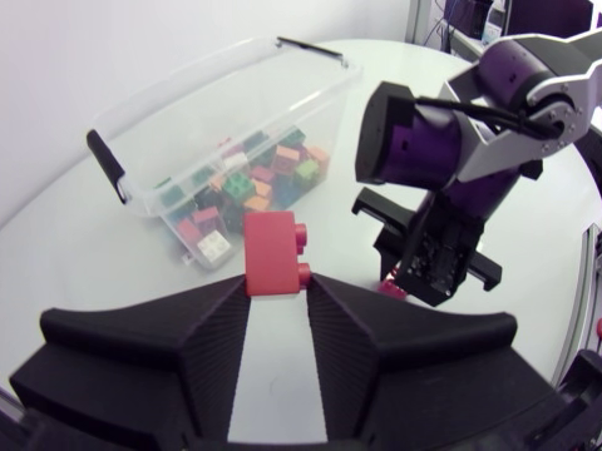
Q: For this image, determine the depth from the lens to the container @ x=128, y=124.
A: 27.6 cm
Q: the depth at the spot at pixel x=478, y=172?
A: 15.6 cm
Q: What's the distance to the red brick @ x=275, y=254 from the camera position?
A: 10.7 cm
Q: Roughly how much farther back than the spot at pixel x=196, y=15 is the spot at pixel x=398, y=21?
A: 58.0 cm
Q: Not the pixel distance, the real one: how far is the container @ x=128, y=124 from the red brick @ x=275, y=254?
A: 28.7 cm
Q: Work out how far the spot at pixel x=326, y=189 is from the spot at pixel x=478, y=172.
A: 26.5 cm
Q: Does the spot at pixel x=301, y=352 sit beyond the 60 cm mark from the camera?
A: No
